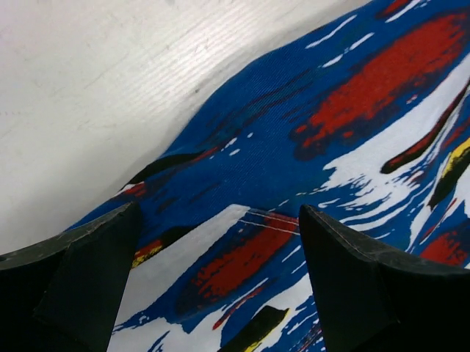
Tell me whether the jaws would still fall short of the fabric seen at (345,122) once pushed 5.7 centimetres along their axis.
no

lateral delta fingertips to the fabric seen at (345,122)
7.0 centimetres to the right

